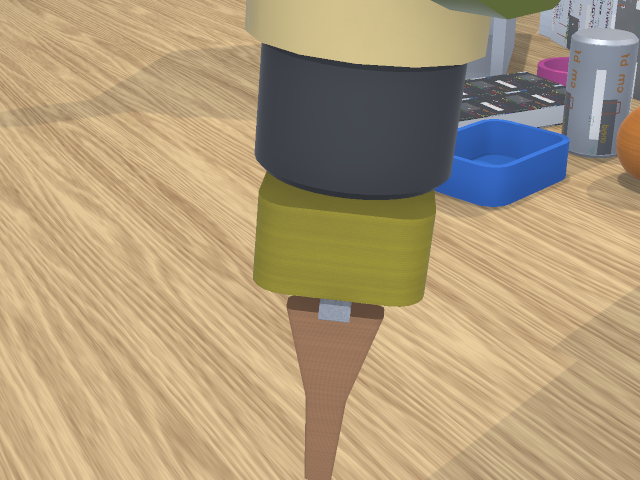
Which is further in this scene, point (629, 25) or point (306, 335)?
point (629, 25)

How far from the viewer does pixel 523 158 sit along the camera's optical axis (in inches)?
35.28

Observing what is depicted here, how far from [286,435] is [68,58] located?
3.212 feet

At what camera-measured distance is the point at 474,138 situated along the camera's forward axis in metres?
0.994

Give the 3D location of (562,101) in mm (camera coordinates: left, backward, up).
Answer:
(-277, -1118, 158)

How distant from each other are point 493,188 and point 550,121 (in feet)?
0.873

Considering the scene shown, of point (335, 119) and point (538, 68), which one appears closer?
point (335, 119)

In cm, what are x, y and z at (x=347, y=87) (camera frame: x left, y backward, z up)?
(-0.9, -31.3, 4.9)

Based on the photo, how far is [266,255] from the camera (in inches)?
12.91

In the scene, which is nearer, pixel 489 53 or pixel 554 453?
pixel 554 453

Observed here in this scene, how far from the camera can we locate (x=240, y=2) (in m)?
1.801

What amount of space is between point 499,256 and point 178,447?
34.2cm

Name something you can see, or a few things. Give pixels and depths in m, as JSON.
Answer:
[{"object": "tray", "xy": [501, 150], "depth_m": 1.012}]

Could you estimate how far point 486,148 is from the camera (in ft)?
3.322

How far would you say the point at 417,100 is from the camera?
31.8 cm

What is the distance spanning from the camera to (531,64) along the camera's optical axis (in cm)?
137.4

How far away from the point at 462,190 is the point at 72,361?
410 millimetres

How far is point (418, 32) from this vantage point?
0.988 ft
